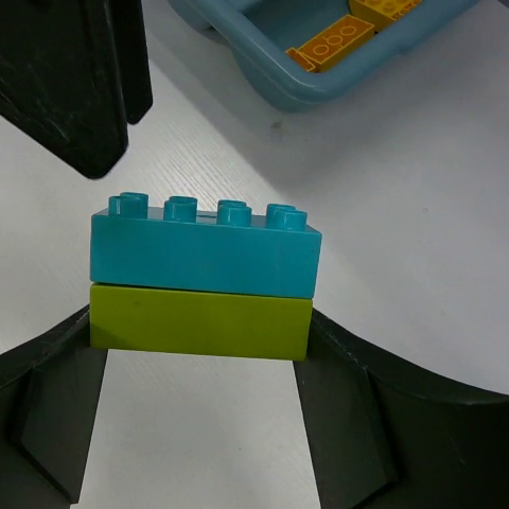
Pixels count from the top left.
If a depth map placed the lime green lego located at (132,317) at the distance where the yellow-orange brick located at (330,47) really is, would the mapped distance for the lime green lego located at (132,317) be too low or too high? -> Too high.
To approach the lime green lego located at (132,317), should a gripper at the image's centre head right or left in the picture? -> Left.
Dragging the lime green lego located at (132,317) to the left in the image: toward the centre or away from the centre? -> Away from the centre.
